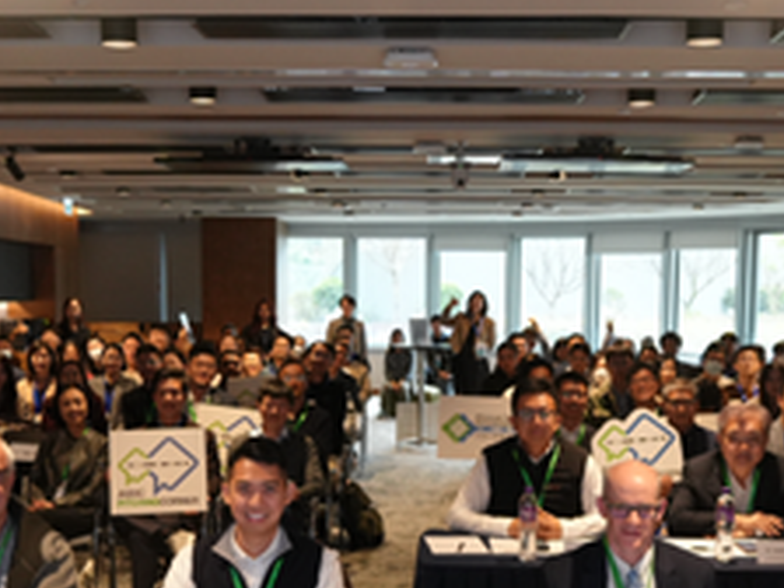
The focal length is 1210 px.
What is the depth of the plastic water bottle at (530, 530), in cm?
507.8
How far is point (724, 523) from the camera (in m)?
5.217
